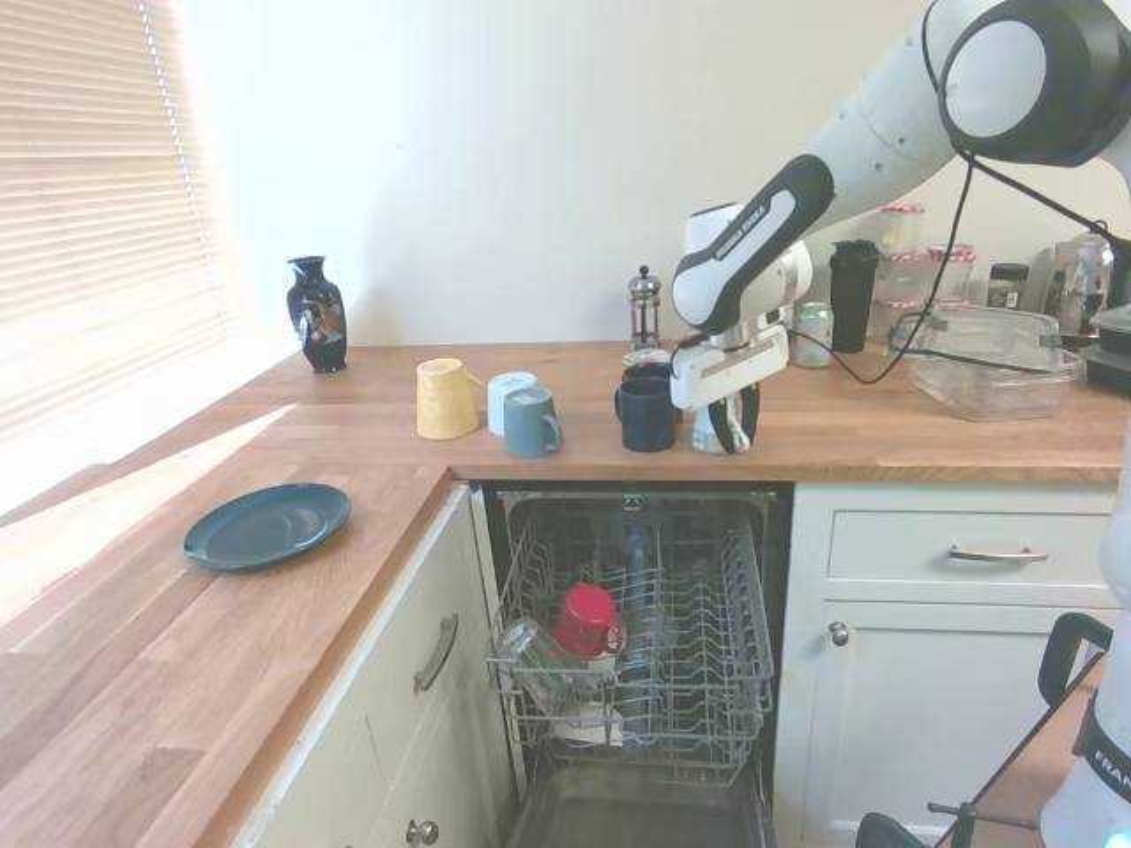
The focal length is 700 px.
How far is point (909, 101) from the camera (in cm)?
58.4
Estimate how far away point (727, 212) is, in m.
0.880
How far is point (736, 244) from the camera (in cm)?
74.4
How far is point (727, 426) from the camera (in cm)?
101.2
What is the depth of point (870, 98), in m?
0.614
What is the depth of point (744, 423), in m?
1.039
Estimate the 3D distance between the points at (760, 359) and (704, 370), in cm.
10.4
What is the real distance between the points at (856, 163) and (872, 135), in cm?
2.7
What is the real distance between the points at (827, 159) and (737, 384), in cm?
38.7
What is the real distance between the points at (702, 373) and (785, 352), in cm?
15.4
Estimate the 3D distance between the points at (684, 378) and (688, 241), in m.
0.179
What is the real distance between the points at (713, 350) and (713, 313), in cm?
15.9
